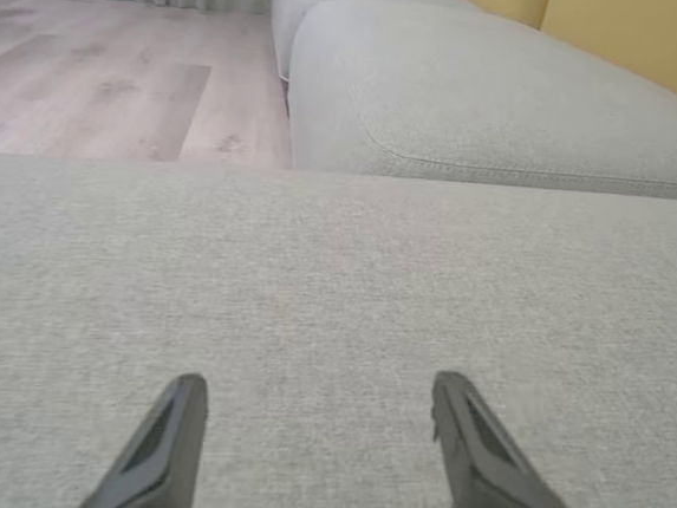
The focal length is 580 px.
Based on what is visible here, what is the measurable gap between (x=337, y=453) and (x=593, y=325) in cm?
12.9

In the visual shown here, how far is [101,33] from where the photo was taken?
99.82 inches

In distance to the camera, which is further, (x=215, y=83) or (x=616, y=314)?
(x=215, y=83)

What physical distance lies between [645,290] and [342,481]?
0.184 meters

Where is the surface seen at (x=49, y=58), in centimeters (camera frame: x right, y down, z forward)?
(-99.9, -67.2, 207.1)

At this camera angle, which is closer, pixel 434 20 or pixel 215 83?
pixel 434 20

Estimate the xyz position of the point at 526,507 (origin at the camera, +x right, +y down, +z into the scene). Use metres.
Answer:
(0.025, 0.033, 0.073)

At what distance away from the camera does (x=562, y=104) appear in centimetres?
68.5

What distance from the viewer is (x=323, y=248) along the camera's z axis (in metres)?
0.270

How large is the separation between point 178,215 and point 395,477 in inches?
7.12

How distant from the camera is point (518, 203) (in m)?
0.363

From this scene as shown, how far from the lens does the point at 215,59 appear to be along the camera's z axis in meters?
2.357

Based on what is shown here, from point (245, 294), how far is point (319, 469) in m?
0.089

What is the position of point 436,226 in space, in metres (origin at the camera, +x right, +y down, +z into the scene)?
(0.051, -0.013, 0.308)

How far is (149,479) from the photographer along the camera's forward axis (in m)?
0.076

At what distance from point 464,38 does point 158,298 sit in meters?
0.899

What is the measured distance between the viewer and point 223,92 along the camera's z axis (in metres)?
1.948

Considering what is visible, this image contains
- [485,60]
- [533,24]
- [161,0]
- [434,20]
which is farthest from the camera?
[161,0]

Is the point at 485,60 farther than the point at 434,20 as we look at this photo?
No

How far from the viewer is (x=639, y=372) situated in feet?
0.696

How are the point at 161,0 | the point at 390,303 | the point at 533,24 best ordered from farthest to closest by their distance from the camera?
the point at 161,0 > the point at 533,24 > the point at 390,303

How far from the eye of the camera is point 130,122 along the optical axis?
1585mm

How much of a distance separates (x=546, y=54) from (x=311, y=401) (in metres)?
0.906
